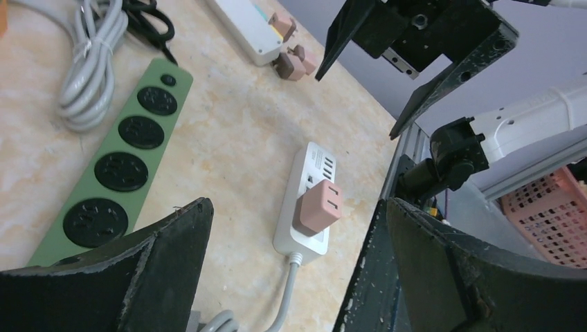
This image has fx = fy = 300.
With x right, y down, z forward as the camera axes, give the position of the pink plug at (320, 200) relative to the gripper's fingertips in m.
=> [0.021, 0.013, 0.129]
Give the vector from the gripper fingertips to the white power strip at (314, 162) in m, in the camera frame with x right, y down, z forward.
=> [0.021, -0.024, 0.233]
